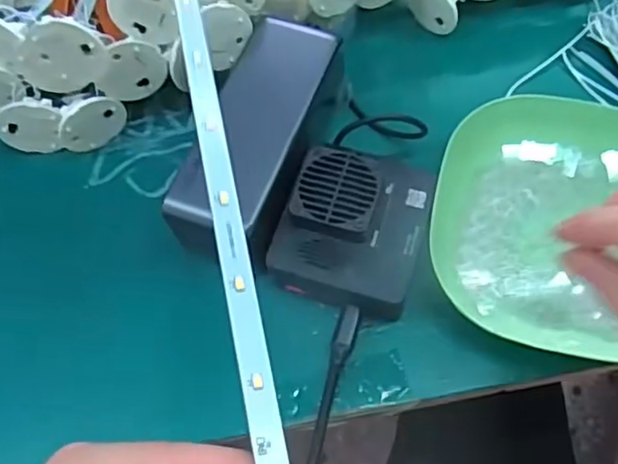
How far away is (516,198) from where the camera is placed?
336 millimetres

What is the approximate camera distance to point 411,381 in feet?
1.01

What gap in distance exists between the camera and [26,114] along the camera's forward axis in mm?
357

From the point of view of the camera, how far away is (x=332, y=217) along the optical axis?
29.8 cm

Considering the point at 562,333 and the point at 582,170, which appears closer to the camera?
the point at 562,333

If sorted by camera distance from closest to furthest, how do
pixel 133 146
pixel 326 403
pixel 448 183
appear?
pixel 326 403 < pixel 448 183 < pixel 133 146

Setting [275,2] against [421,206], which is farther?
[275,2]

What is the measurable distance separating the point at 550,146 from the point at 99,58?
0.815 ft

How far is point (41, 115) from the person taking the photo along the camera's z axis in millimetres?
357

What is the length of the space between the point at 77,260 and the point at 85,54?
0.430 ft

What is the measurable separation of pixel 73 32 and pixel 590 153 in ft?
0.93

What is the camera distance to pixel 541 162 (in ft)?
1.14

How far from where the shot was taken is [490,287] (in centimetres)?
31.7

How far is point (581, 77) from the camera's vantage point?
372 millimetres

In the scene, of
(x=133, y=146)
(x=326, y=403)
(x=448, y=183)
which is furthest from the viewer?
(x=133, y=146)

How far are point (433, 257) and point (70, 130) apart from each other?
0.689ft

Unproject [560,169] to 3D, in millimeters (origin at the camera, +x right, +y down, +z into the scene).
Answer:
(144, -35, 344)

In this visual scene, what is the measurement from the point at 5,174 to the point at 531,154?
0.31 m

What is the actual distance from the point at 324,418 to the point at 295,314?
57 mm

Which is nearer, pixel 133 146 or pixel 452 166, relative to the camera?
pixel 452 166

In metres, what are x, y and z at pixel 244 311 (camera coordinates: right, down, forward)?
(-0.020, 0.026, 0.204)

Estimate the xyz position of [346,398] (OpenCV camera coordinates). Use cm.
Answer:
(2.0, 8.3, 30.6)

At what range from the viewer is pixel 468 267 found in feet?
1.06
